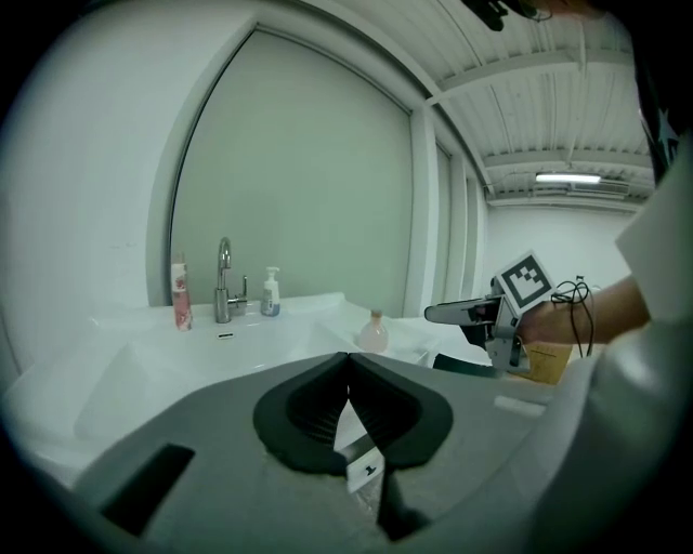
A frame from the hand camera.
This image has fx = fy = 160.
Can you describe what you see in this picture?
A gripper is in front of a white sink with a faucet and a few bottles around it, while a person's arm with another gripper bearing a black-and-white square marker reaches in from the right.
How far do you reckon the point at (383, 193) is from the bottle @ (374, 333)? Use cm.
It's about 103.3 cm.
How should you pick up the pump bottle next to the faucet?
Grip it gently around its body and keep it upright, without pressing down on the pump.
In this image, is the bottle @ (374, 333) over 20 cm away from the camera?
Yes
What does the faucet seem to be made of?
It seems to be made of shiny, chrome-like metal.
